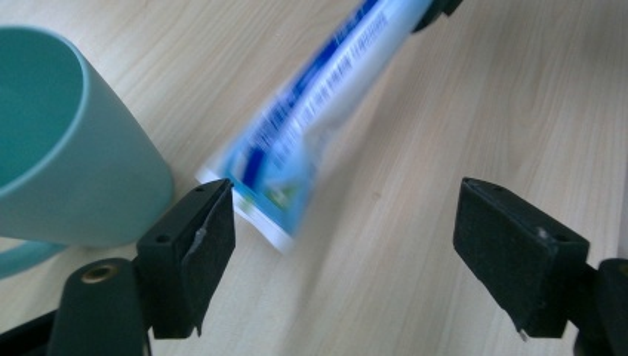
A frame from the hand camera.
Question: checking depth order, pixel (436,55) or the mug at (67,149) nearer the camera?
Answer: mug at (67,149)

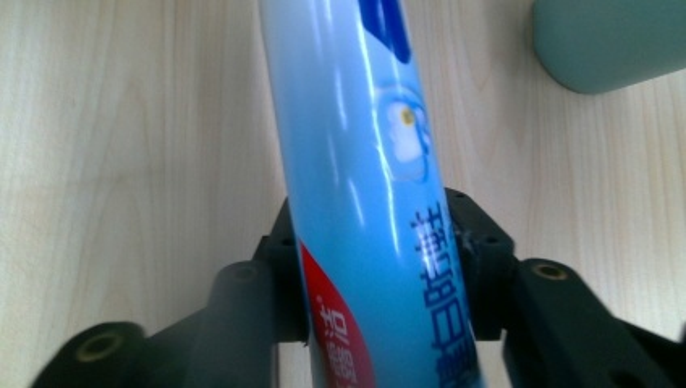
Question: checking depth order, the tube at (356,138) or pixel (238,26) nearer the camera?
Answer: tube at (356,138)

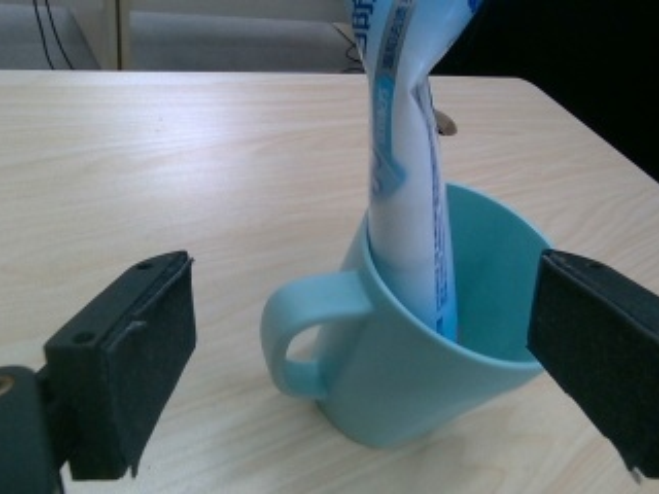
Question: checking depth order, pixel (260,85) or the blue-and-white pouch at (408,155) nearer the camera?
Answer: blue-and-white pouch at (408,155)

